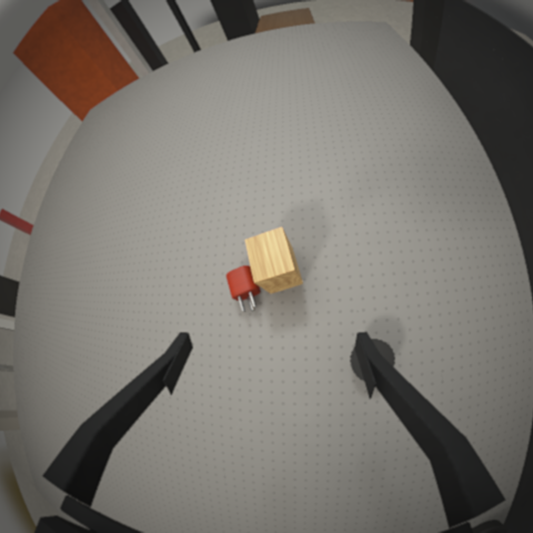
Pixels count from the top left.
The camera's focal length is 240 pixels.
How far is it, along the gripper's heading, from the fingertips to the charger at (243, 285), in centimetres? 13.1
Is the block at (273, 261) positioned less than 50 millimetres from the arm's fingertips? No
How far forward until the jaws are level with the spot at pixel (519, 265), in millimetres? 110
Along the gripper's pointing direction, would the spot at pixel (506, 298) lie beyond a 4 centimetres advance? Yes
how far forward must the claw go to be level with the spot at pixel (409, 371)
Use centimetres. 6.9
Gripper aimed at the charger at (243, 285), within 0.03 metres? No
